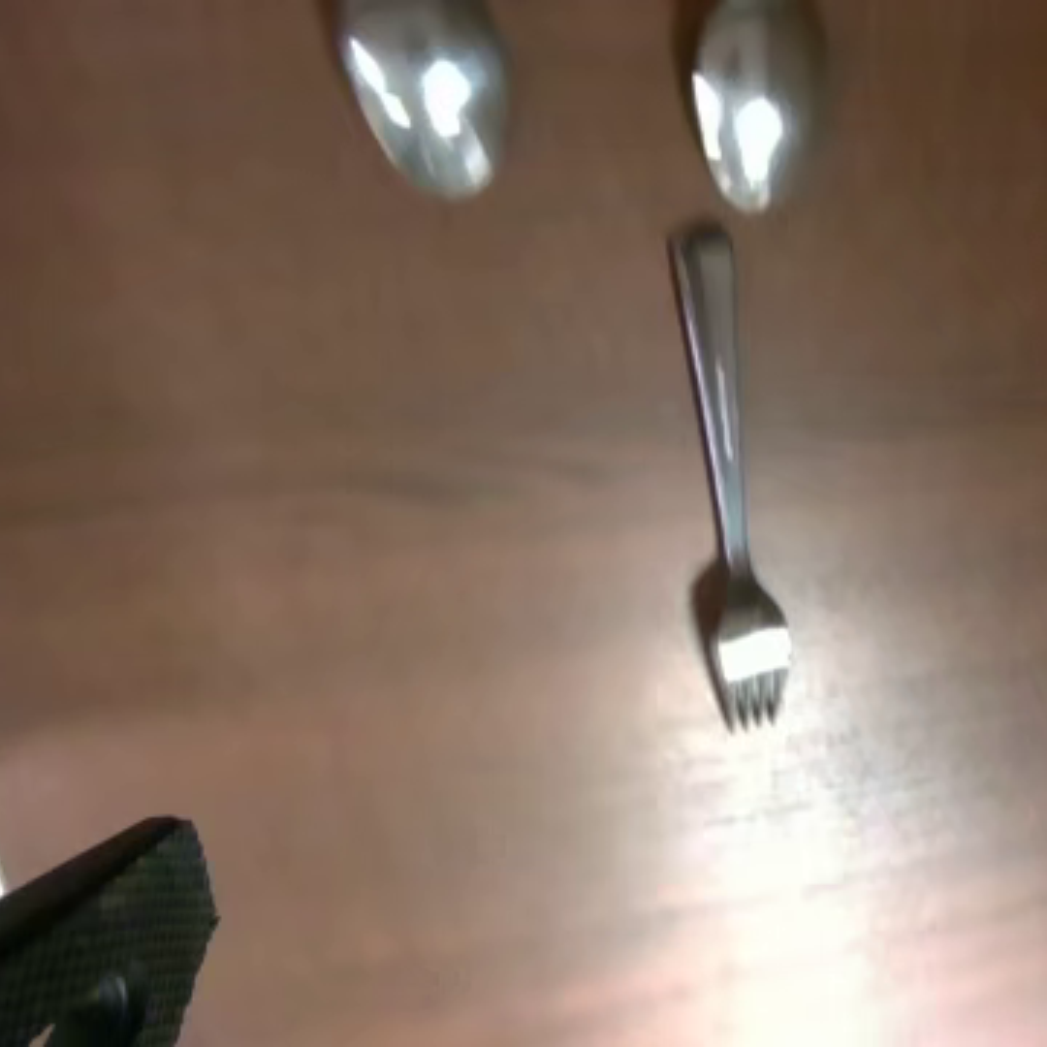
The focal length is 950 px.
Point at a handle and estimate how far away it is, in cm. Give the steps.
Location: (699, 248)
Endpoints: (701, 225), (716, 521)
Apparent span = √((716 − 701)² + (521 − 225)²) = 296 px
Actual span ≈ 10.0 cm
Depth = focal length × actual span ÷ apparent span = 950 × 10.0 ÷ 296 = 32.1 cm
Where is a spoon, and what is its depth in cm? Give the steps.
Location: (420, 45)
Endpoints: (359, 98), (507, 98)
Apparent span = 507 − 359 = 148 px
Actual span ≈ 4.1 cm
Depth = focal length × actual span ÷ apparent span = 950 × 4.1 ÷ 148 = 26.3 cm
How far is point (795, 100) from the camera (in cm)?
28.8
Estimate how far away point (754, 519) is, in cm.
33.7
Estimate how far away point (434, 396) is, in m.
0.297
